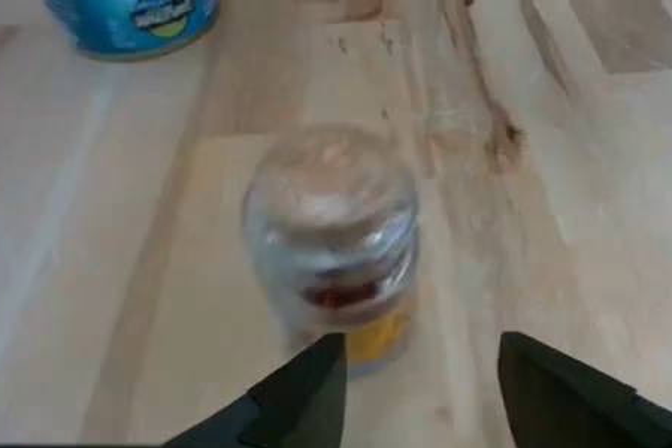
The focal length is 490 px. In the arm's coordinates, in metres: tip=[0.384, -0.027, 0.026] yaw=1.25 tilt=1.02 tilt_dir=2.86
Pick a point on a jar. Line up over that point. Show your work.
Jar: pixel (335, 241)
Going straight down, the gripper lands at: (410, 404)
Offset right in the picture: about -0.015 m
Offset up in the picture: about 0.009 m
Picture right, in the arm's axes = (cos(yaw), sin(yaw)) = (cos(1.25), sin(1.25)) = (0.315, 0.949)
Picture up, in the arm's axes = (-sin(yaw), cos(yaw)) = (-0.949, 0.315)
Move = offset right * picture right + offset up * picture up = -0.015 * (0.315, 0.949) + 0.009 * (-0.949, 0.315) = (-0.013, -0.011) m
Target = tip + move = (0.384, -0.027) + (-0.013, -0.011) = (0.371, -0.038) m
Length of the move = sqrt((-0.013)^2 + (-0.011)^2) = 0.017 m
Lined up to begin with (within 0.02 m)? 0.017 < 0.02, so yes
